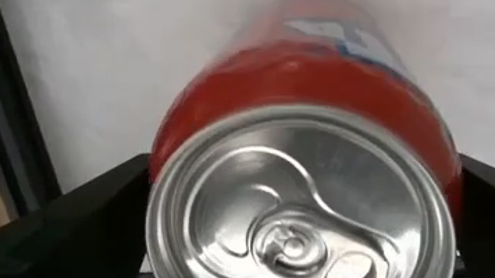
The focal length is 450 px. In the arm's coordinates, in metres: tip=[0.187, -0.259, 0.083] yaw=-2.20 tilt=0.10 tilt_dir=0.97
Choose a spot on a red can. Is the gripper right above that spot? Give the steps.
Red can: pixel (302, 202)
Where the gripper would land: (296, 171)
Gap right in the image ≈ 0.002 m
Gap up in the image ≈ 0.011 m, ignoring height (the point only appears below the landing spot because of the viewpoint)
Image right, in the arm's axes = (cos(yaw), sin(yaw)) = (cos(-2.20), sin(-2.20)) = (-0.589, -0.808)
Image up, in the arm's axes = (-sin(yaw), cos(yaw)) = (0.808, -0.589)
Move = gap right × image right + gap up × image up = 0.002 × (-0.589, -0.808) + 0.011 × (0.808, -0.589) = (0.008, -0.008) m
Goal = tip + move = (0.187, -0.259) + (0.008, -0.008) = (0.195, -0.267) m
Distance to move = √(0.008² + (-0.008)²) = 0.011 m
Lined up (within 0.02 m)? 0.011 < 0.02, so yes
